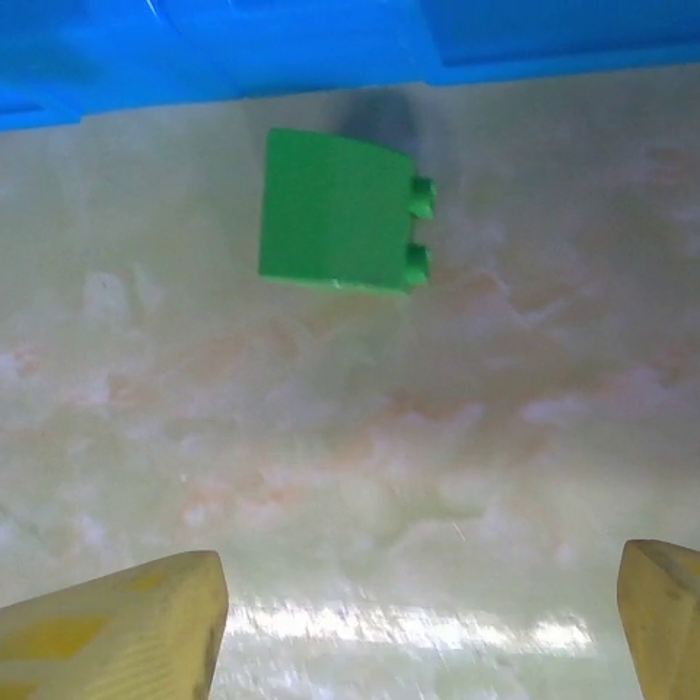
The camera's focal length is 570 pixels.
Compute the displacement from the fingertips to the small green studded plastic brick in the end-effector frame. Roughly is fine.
0.02 meters left, 0.05 meters up, 0.06 meters forward
